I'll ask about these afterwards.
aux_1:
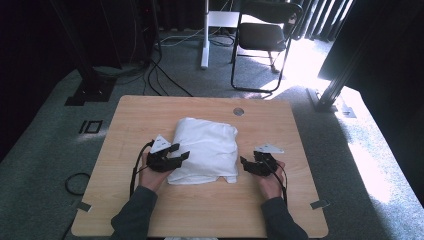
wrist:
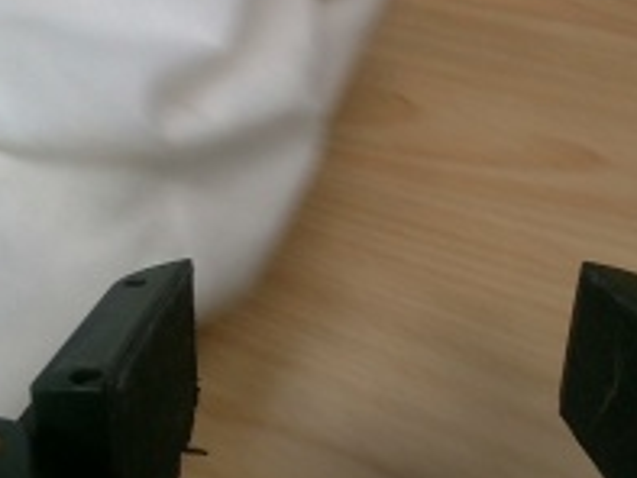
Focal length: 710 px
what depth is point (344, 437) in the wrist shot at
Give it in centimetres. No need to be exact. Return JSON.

{"value_cm": 14}

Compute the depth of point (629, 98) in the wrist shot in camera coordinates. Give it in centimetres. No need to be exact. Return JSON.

{"value_cm": 19}

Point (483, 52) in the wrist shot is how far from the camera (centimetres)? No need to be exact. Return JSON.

{"value_cm": 20}

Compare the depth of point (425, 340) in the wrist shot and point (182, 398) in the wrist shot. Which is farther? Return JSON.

{"value": "point (425, 340) in the wrist shot"}

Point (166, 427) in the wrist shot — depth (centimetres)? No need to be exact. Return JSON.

{"value_cm": 9}

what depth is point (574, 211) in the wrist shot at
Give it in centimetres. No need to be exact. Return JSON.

{"value_cm": 17}

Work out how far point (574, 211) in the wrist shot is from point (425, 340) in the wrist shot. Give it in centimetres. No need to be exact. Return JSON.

{"value_cm": 5}

